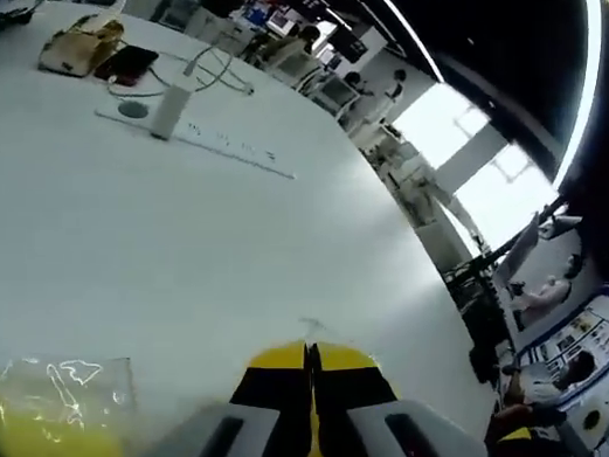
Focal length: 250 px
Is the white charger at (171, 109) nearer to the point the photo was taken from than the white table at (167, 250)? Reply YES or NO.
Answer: NO.
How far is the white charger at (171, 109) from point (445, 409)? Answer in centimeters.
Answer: Roughly 52.6cm in a straight line.
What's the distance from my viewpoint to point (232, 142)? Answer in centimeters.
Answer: About 32.4cm from the camera.
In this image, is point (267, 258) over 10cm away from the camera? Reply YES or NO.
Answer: YES.
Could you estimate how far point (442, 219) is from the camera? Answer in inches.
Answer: Close to 73.0in.
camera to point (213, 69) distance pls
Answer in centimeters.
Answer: Its depth is about 46.8cm.
